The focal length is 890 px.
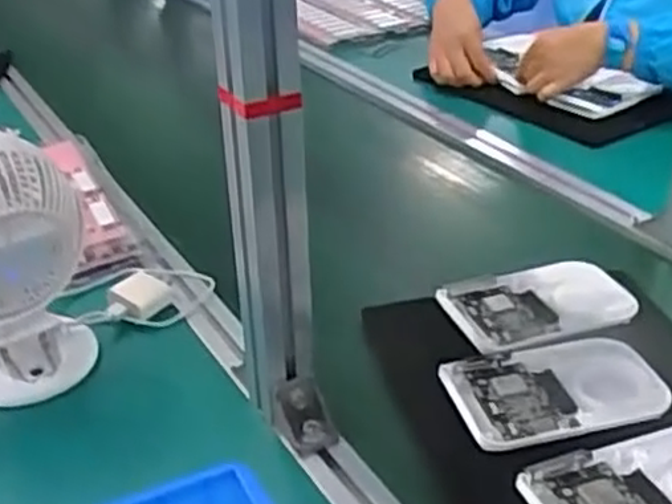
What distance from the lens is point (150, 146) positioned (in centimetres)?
166.5

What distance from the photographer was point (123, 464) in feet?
2.179

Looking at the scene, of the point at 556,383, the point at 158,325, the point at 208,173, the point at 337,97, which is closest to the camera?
the point at 556,383

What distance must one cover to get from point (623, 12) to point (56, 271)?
873mm

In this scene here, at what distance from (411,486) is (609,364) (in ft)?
0.600

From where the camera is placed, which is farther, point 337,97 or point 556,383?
point 337,97

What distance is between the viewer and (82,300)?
803 millimetres

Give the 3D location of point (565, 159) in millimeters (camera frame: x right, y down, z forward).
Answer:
(283, -114, 1111)

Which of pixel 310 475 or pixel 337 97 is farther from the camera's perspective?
pixel 337 97

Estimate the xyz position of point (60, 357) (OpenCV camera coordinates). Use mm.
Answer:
(-228, 87, 729)

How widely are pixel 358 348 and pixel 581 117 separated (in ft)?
1.897

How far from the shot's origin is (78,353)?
734 mm

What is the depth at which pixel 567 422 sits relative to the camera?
0.644m

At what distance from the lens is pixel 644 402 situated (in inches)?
25.76

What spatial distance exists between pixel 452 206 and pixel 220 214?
62.6 cm

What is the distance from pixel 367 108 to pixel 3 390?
2.247 feet

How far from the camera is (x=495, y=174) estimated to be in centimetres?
106.2

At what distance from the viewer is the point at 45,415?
2.315 ft

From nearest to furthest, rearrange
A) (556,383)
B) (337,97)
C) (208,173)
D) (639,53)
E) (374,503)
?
(374,503) → (556,383) → (639,53) → (337,97) → (208,173)

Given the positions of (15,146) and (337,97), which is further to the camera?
(337,97)

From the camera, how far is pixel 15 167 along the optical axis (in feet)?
2.162

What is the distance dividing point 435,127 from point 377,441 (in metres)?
0.583

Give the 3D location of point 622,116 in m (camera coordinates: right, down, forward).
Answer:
(0.368, -0.175, 1.157)
